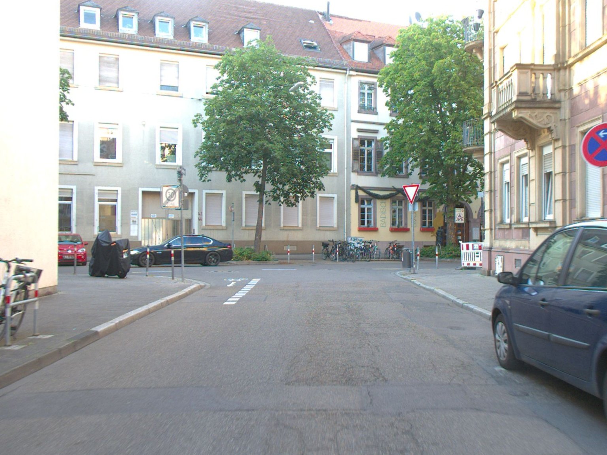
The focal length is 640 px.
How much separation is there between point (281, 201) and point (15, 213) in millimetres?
24366

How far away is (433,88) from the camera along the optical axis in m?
36.8

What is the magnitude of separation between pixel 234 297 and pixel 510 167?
9883mm

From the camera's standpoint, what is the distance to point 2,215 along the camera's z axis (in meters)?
12.3

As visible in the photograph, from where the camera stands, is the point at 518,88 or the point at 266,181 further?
the point at 266,181

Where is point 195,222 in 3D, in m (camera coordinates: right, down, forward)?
(-6.63, -0.31, 39.48)

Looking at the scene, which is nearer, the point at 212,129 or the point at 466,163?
the point at 212,129

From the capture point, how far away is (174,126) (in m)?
38.7

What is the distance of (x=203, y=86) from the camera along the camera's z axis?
39287 millimetres

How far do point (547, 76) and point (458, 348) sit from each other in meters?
9.03

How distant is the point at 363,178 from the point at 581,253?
1491 inches

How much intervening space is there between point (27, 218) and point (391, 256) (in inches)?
1090

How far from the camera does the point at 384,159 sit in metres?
40.1

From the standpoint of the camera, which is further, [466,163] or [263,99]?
[466,163]

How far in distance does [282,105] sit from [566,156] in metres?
23.1

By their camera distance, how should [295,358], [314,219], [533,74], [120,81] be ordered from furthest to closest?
[314,219] > [120,81] > [533,74] > [295,358]

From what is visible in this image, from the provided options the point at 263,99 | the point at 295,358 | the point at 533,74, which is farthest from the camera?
the point at 263,99

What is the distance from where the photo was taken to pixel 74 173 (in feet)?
120

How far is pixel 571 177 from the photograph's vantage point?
14.3 m

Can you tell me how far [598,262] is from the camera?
5.21 metres

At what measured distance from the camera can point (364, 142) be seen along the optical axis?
4467 cm

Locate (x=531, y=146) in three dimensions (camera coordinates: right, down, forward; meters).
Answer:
(6.04, -2.03, 16.56)

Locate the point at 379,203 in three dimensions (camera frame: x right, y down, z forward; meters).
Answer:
(5.24, -1.57, 43.68)
